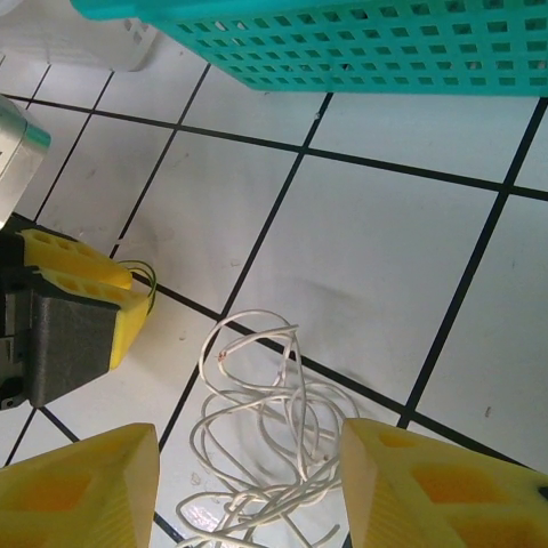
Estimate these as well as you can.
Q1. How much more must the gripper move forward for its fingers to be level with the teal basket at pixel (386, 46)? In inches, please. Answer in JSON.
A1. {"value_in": 5.0}

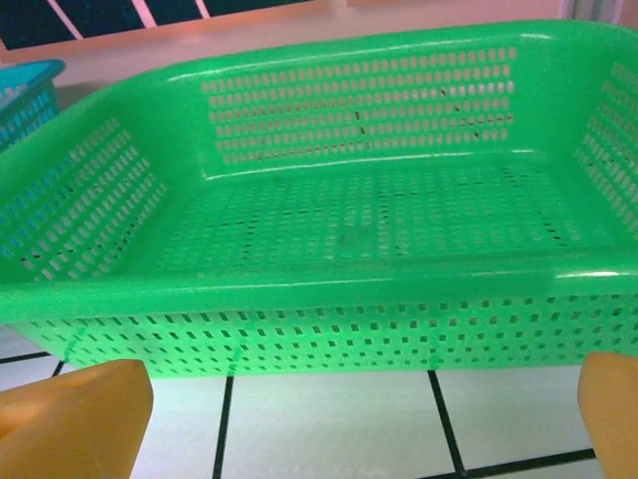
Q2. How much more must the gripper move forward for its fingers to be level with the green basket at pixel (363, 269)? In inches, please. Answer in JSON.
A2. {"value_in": 1.5}

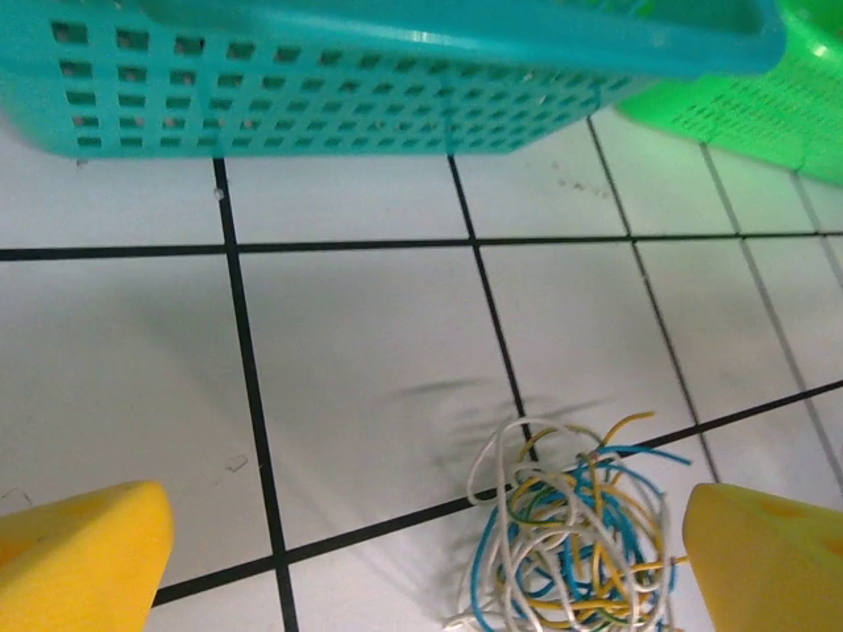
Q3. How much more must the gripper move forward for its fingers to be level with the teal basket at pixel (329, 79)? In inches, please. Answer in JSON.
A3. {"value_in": 3.2}

